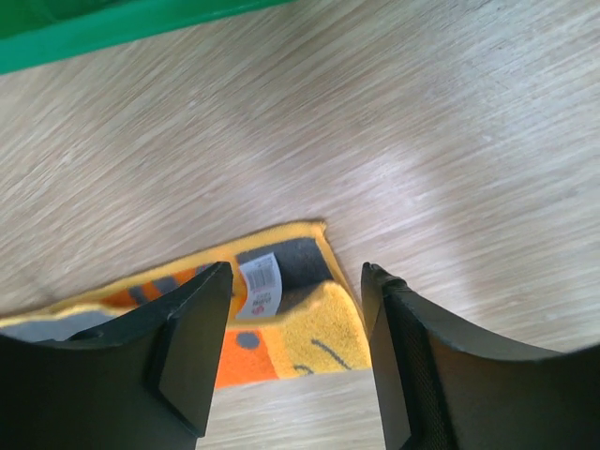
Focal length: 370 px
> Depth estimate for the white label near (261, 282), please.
25.7 centimeters
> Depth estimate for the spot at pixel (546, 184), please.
19.5 centimeters
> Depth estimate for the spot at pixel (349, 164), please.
20.8 centimeters
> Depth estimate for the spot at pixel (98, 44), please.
14.0 centimeters
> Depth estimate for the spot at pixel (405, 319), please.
9.0 centimeters
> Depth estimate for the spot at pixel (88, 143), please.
22.9 centimeters
